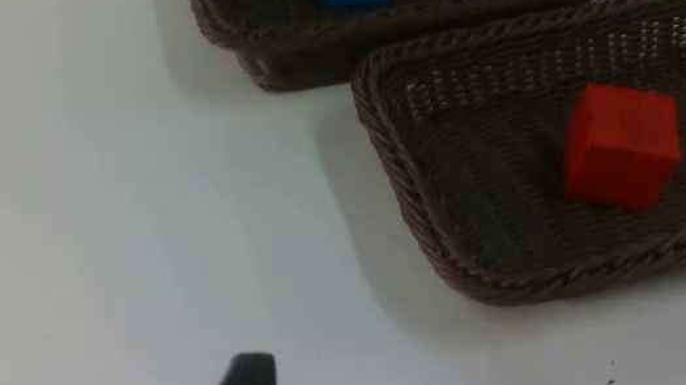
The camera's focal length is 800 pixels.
- how far away is the red cube near (622, 140) from the camera in this shot
In millimeters, please. Leave out the unit.
= 440
- With the gripper opened to 100 millimetres, will the red cube near (622, 140) fit between the fingers? Answer yes or no.
= yes
